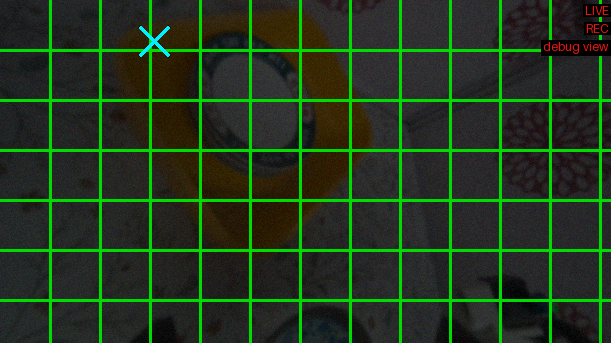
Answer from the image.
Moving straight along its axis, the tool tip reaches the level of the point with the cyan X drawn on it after 25.2 cm.
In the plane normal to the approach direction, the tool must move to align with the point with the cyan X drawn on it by 14.9 cm to the left and 7.5 cm up.
